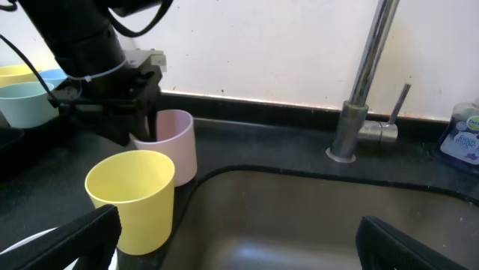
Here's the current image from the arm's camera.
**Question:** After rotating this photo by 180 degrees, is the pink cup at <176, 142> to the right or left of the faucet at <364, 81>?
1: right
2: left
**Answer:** 1: right

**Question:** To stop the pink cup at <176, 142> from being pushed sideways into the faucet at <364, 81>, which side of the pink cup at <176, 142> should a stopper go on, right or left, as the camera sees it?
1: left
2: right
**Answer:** 2: right

